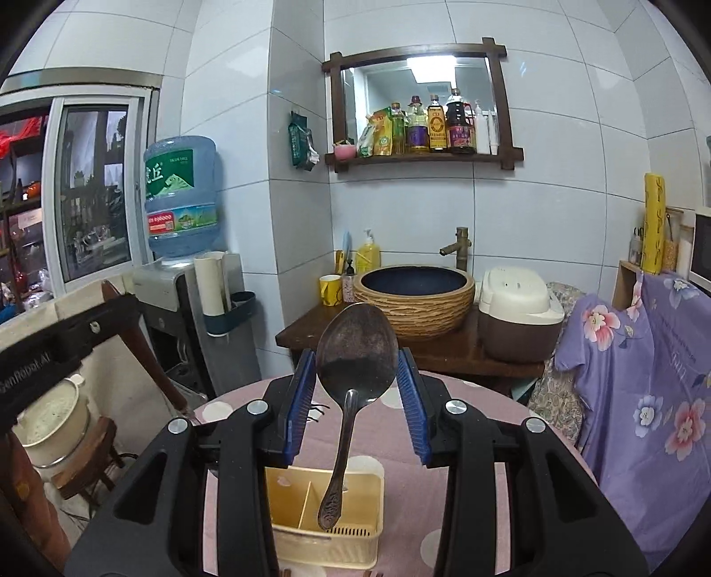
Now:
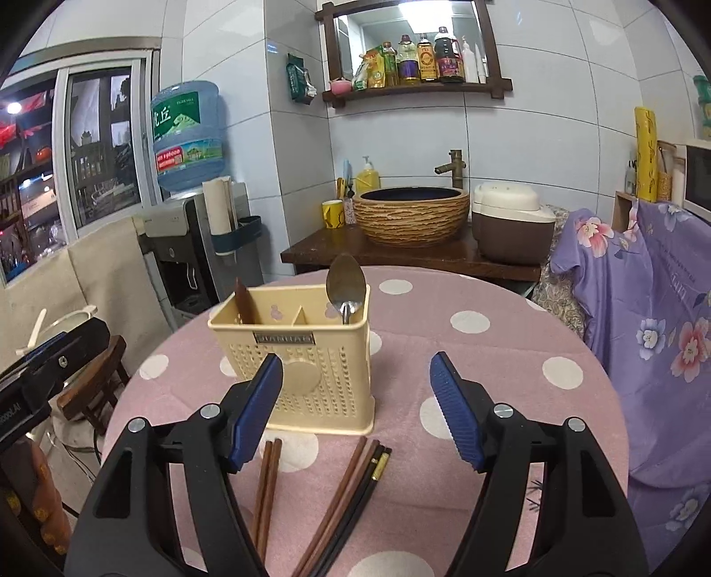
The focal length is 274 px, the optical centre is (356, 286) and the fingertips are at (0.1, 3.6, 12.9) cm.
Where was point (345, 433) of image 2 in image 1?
[351, 567]
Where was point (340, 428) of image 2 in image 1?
[345, 563]
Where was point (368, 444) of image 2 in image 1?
[373, 575]
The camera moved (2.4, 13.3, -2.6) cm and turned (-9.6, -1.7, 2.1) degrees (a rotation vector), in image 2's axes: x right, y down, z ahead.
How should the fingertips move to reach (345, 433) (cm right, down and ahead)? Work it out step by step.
Same point in image 1: (351, 567)
Lens distortion: too large to triangulate
Estimated depth ≈ 26.9 cm
Right of the camera ≈ -1.2 cm
Down from the camera ≈ 16.2 cm
Offset = (right, down, depth) - fingertips = (-1.2, 16.2, 26.9) - (0.1, 3.6, 12.9) = (-1.3, 12.6, 14.0) cm
Would closing now pinch that exact spot? no
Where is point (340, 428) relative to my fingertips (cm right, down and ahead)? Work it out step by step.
Same point in image 1: (345, 563)
Lens distortion: too large to triangulate
Estimated depth ≈ 26.9 cm
Right of the camera ≈ -1.8 cm
Down from the camera ≈ 15.5 cm
Offset = (right, down, depth) - fingertips = (-1.8, 15.5, 26.9) - (0.1, 3.6, 12.9) = (-1.9, 11.9, 14.0) cm
Would closing now pinch that exact spot? no
